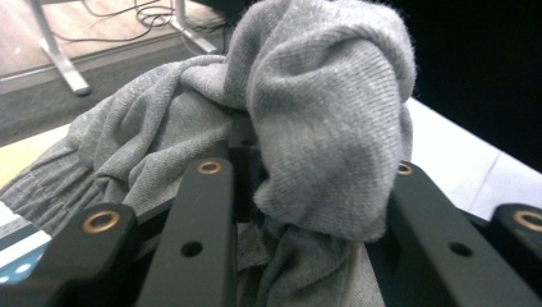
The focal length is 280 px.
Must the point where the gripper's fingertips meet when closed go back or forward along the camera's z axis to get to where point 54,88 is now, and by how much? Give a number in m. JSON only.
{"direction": "forward", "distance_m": 1.295}

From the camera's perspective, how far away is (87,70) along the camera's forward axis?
60.94 inches

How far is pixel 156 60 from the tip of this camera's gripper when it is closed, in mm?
1910

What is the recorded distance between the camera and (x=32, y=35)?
1641mm

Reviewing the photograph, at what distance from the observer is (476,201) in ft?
1.399

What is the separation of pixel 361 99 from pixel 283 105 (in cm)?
2.0

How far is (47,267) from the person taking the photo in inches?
1.98

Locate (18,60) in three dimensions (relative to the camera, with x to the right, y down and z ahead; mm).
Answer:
(-1355, -499, 1479)

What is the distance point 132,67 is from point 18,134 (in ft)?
2.299

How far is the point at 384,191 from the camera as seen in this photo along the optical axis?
69mm

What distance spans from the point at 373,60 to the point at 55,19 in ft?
7.949

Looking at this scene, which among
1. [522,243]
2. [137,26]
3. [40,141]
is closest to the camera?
[522,243]

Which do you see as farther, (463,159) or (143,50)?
(143,50)

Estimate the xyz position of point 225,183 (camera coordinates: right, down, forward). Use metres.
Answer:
(-0.012, 0.008, 0.074)

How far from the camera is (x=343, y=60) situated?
2.72 inches

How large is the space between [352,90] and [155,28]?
2.310 meters

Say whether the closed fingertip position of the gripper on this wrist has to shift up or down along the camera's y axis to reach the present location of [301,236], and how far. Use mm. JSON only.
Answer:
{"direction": "down", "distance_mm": 30}

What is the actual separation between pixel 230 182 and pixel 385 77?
0.048 meters

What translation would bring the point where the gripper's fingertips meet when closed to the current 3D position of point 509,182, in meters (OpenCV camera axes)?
(0.401, 0.053, 0.360)

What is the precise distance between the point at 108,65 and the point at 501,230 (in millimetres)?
1935

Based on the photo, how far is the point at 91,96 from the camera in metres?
1.426

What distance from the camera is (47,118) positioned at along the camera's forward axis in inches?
49.98

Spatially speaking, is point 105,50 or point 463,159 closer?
point 463,159

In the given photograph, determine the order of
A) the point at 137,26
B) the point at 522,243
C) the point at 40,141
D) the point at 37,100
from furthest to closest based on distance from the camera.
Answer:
the point at 137,26, the point at 37,100, the point at 40,141, the point at 522,243

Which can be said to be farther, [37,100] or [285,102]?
[37,100]

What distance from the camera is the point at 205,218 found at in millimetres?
62

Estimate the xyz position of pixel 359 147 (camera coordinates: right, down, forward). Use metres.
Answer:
(0.021, -0.001, 0.067)
